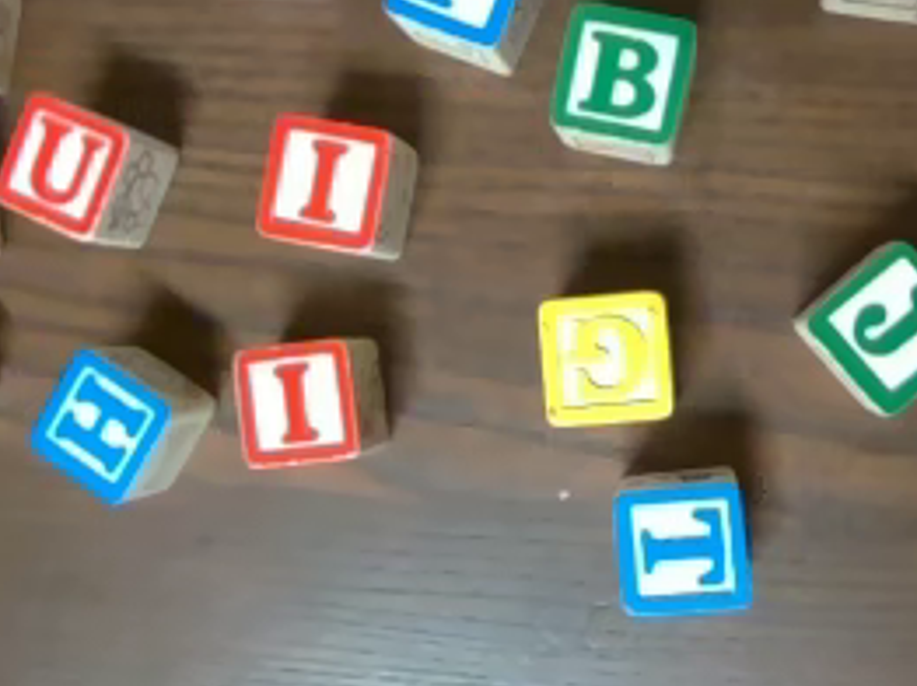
**Which side edge of the image is the green-edged cube located at (890, 327) not close to, right or left?**
left

**To widen the gap between the green-edged cube located at (890, 327) and the yellow-faced cube located at (603, 334) by nudging only the yellow-faced cube located at (603, 334), which side of the yellow-faced cube located at (603, 334) do you touch, right or left, in the camera's view?**
right

